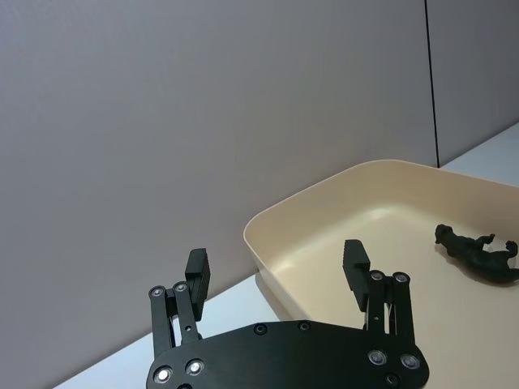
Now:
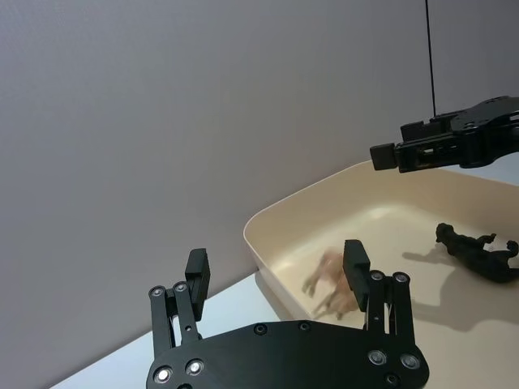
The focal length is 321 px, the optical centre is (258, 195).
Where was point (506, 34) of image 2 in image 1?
[504, 36]
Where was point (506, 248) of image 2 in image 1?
[505, 248]
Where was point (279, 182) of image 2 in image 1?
[279, 183]
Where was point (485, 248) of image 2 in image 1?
[484, 248]
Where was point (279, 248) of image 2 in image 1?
[279, 249]
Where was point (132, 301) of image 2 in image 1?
[133, 302]
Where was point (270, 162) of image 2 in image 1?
[270, 163]
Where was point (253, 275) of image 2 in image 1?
[253, 277]
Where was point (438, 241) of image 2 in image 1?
[437, 242]
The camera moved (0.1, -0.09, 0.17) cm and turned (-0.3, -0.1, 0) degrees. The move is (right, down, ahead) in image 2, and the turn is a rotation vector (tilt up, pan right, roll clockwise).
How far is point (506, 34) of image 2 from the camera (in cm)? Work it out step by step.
Match in image 1: (504, 36)
Lens distortion: small
Corrected for the turn = (504, 36) rotated by (0.3, 0.1, 0) degrees = (506, 34)
Disparity in x = 506 - 506 = 0 px, too small to triangulate
Depth ≈ 54.5 cm
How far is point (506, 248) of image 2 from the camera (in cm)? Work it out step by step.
Match in image 1: (505, 248)
Lens distortion: small
Corrected for the turn = (505, 248) rotated by (0.3, 0.1, 0) degrees = (506, 246)
Disparity in y = 246 - 248 = -2 px, too small to triangulate
Depth ≈ 33.9 cm
